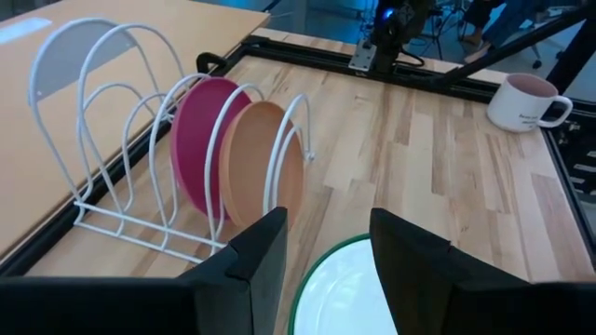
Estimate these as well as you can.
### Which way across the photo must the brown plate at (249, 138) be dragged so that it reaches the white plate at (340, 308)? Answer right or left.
Right.

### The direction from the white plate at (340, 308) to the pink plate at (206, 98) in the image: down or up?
Up.

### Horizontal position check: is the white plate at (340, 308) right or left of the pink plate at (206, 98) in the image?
Right.

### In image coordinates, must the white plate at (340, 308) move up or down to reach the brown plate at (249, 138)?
Up.

